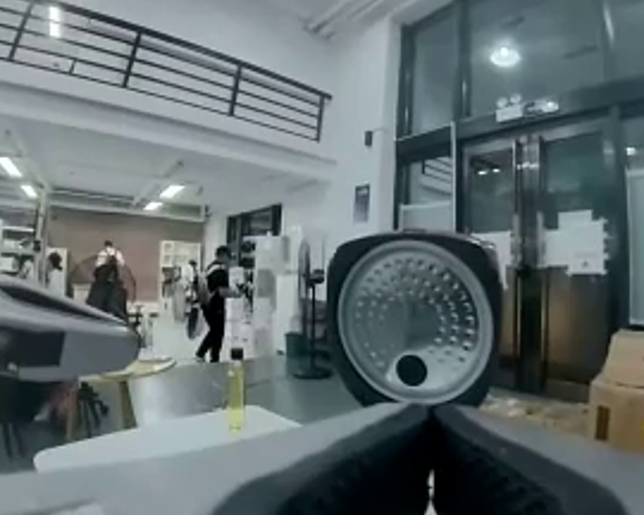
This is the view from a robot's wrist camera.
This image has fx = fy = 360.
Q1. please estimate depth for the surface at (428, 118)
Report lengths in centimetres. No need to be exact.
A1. 398 centimetres

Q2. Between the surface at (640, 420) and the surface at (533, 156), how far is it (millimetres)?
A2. 2335 millimetres

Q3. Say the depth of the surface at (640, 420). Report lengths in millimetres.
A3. 1353 millimetres

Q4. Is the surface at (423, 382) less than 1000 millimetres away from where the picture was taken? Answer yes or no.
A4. yes

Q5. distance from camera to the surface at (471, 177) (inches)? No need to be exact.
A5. 132 inches

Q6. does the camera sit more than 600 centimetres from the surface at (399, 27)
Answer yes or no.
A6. no

